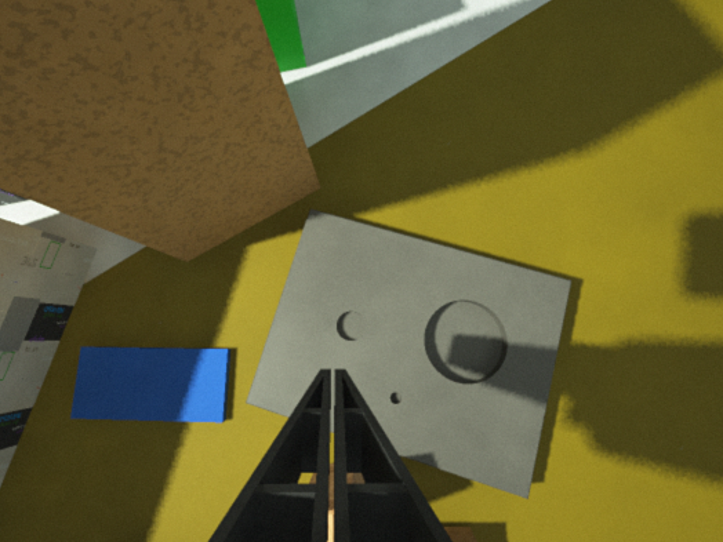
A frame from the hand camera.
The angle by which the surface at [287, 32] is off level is 90°.
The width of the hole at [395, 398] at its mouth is 0.5 cm.
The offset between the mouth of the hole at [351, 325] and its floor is 0.4 cm.
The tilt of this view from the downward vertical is 9°.
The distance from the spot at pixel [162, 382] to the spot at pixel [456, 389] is 13.4 cm.
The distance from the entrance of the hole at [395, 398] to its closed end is 0.4 cm.
